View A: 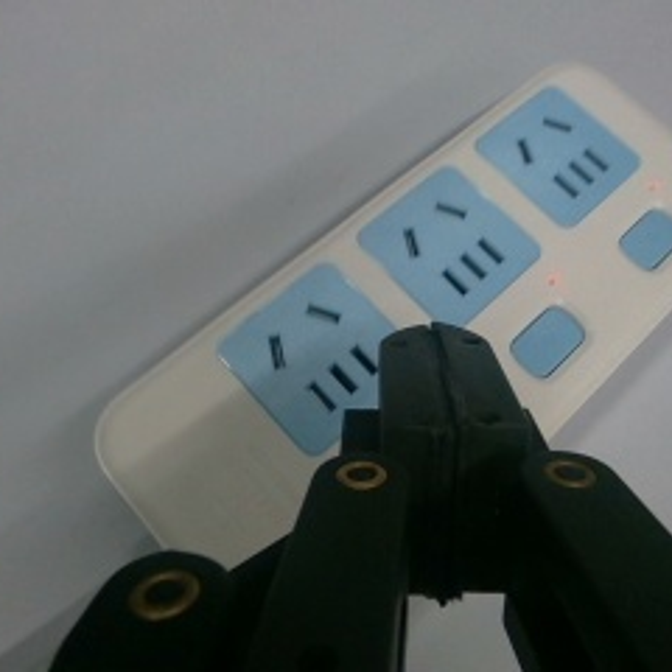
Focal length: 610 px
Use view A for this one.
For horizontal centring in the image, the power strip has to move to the left.
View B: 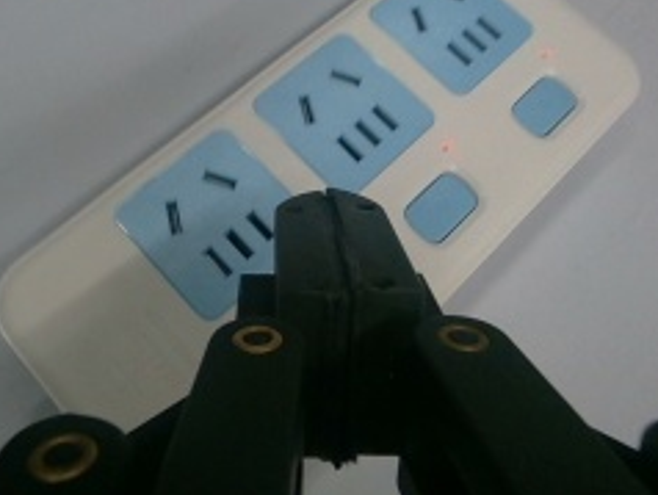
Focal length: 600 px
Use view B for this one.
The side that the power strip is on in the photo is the right.
